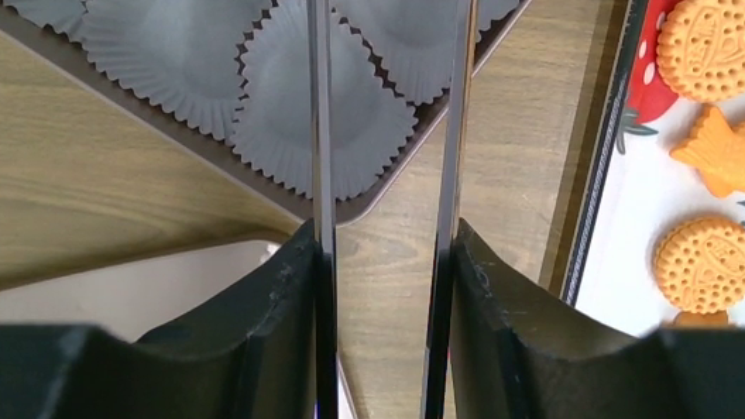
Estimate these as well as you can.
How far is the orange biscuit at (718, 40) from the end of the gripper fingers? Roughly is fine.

0.17 meters

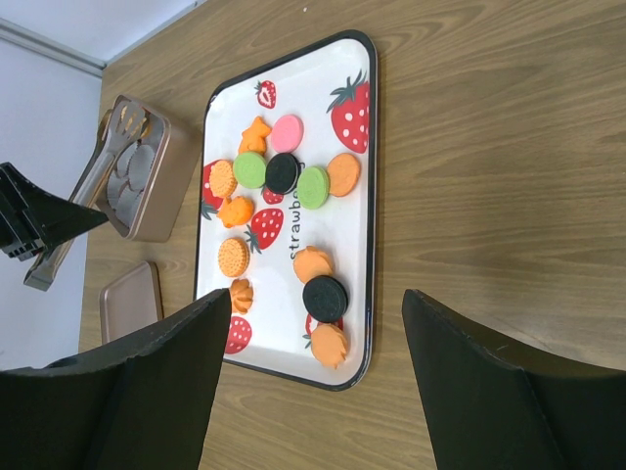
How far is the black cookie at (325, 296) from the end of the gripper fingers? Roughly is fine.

0.22 meters

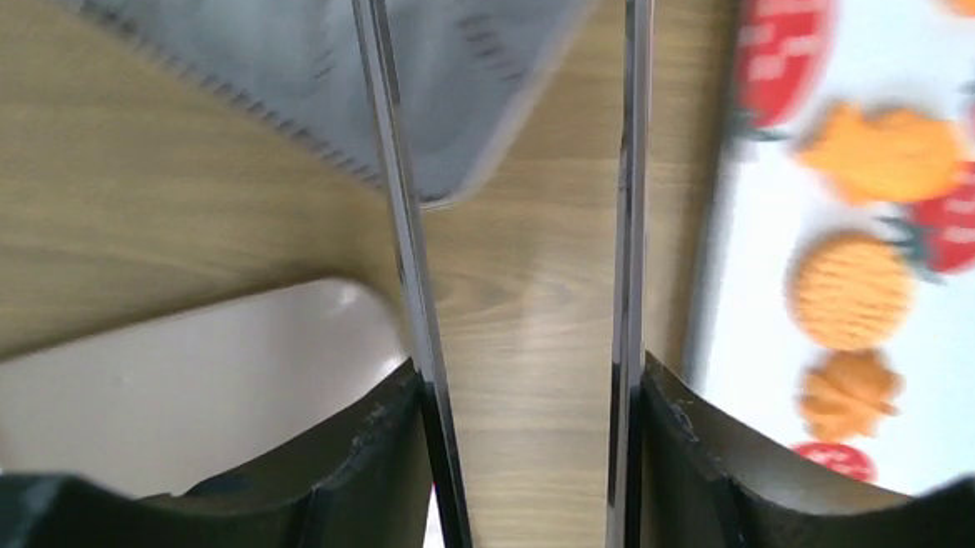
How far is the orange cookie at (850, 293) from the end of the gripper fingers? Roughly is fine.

0.17 meters

